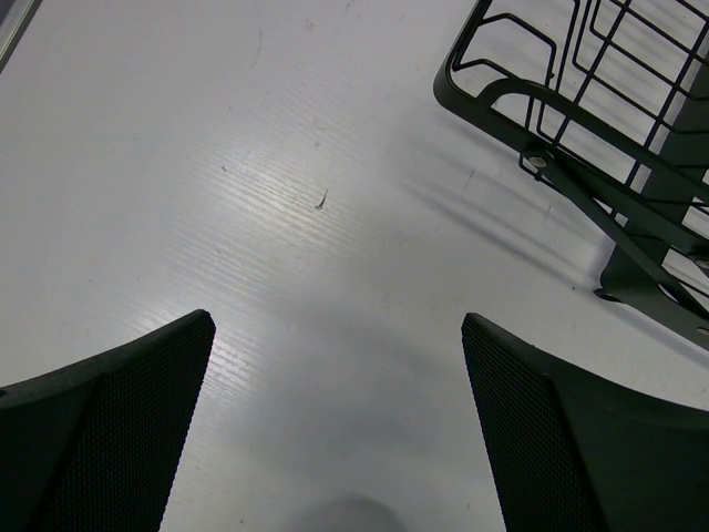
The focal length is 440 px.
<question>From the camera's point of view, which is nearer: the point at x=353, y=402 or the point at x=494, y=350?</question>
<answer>point at x=494, y=350</answer>
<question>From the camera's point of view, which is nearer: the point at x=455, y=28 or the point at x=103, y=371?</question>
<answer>point at x=103, y=371</answer>
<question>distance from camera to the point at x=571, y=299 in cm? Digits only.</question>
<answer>31.9</answer>
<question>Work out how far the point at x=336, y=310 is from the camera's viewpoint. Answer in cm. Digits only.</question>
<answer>30.2</answer>
